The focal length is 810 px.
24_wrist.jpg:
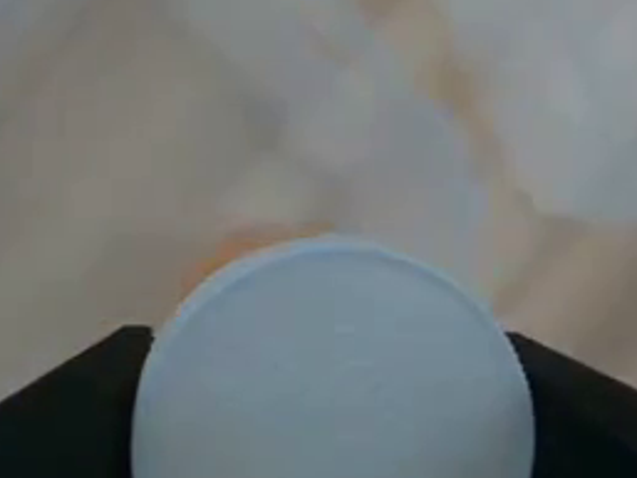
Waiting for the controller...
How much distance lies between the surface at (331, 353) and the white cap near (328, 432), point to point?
roughly 0.8 centimetres

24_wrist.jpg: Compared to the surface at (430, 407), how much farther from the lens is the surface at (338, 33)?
roughly 16.5 centimetres

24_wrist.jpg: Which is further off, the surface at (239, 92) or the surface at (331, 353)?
the surface at (239, 92)

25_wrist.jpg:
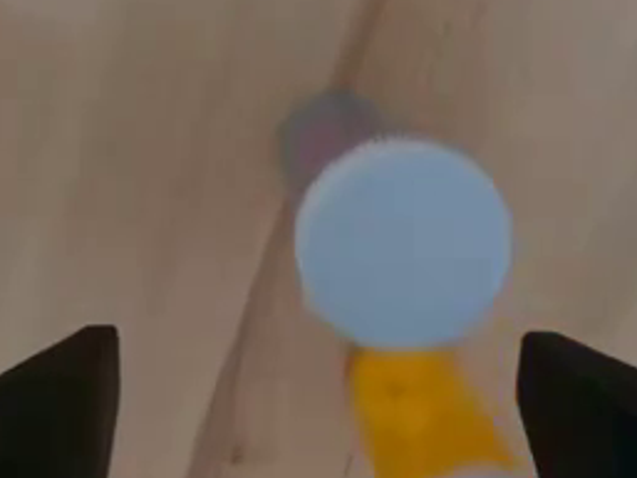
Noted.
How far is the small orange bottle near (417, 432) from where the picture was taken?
roughly 13.4 centimetres

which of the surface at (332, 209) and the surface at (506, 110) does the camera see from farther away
the surface at (506, 110)

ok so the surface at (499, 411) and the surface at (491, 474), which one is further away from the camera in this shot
the surface at (499, 411)

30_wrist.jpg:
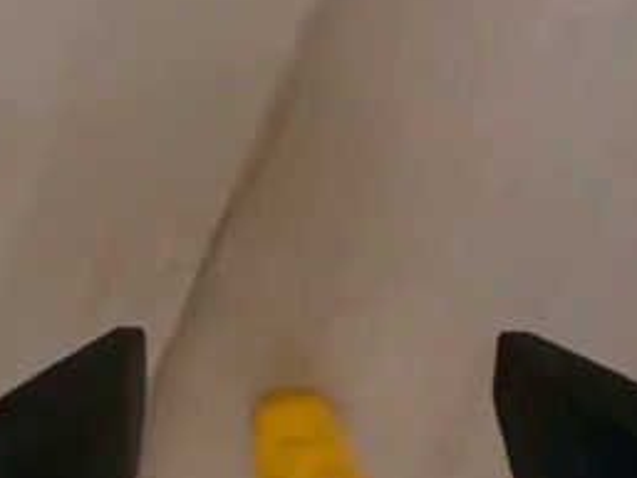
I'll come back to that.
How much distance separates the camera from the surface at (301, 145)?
roughly 17.7 centimetres

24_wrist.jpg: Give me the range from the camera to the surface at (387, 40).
roughly 25.6 centimetres

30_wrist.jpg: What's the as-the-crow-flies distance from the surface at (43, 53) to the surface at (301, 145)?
roughly 5.9 centimetres

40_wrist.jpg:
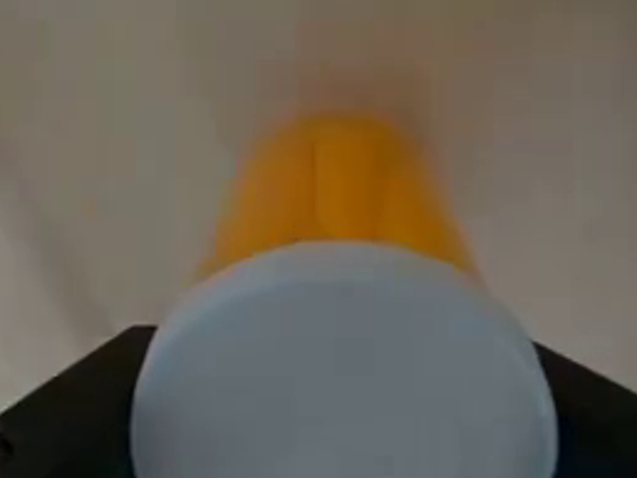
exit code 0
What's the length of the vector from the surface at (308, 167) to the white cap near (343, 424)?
roughly 5.4 centimetres

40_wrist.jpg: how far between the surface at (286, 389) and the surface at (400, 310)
roughly 1.4 centimetres

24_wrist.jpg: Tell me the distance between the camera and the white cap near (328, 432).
roughly 8.6 centimetres

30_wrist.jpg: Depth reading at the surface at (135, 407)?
roughly 10.0 centimetres

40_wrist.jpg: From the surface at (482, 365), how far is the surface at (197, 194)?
roughly 9.5 centimetres

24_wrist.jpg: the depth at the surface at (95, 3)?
roughly 24.0 centimetres

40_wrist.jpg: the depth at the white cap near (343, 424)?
roughly 7.9 centimetres

